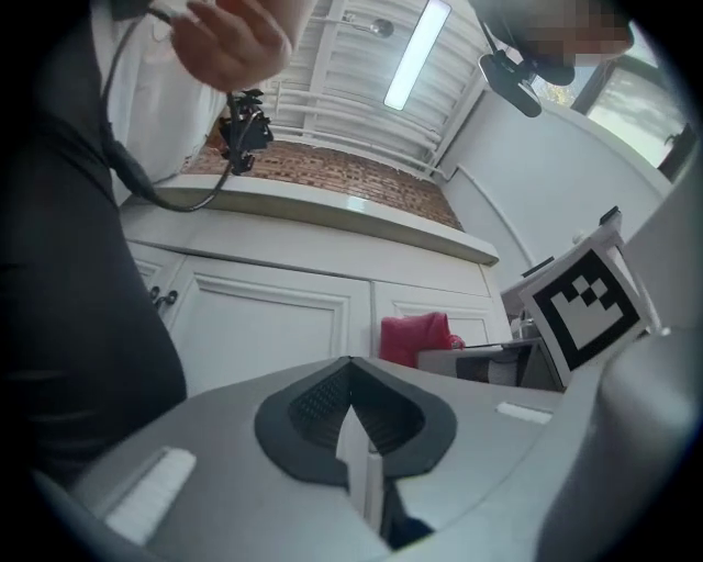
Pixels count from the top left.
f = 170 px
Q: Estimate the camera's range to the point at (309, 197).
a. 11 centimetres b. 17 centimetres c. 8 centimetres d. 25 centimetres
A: d. 25 centimetres
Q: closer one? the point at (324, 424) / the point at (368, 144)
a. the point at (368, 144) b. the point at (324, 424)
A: b. the point at (324, 424)
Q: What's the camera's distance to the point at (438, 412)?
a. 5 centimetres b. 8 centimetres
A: a. 5 centimetres
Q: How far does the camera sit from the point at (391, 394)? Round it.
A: 7 centimetres
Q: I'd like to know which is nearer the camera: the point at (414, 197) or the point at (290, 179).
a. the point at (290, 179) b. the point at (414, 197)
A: a. the point at (290, 179)
